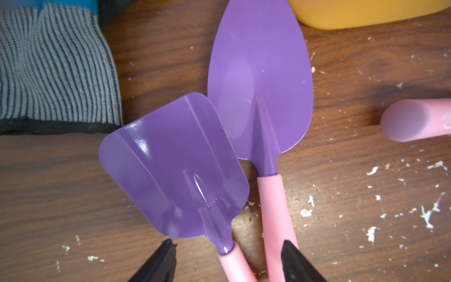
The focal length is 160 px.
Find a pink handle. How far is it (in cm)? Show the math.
Location: (277, 223)
Opposite edges: (263, 230), (293, 226)
Span in pixels = √((293 − 263)² + (230 − 226)²) = 30 px
Real span ≈ 2.0 cm
Distance = focal length × real span / span in pixels = 160 × 2.0 / 30 = 10.7 cm
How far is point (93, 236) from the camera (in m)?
0.116
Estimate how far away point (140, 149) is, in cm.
9.2
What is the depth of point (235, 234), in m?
0.127
